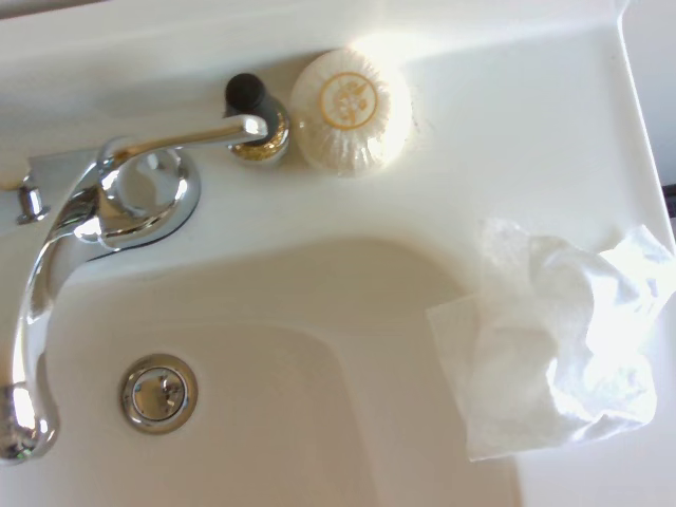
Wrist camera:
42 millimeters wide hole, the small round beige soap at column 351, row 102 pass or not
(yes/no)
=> No
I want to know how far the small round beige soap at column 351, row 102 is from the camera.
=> 306 millimeters
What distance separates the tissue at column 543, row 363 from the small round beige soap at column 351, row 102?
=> 151 millimeters
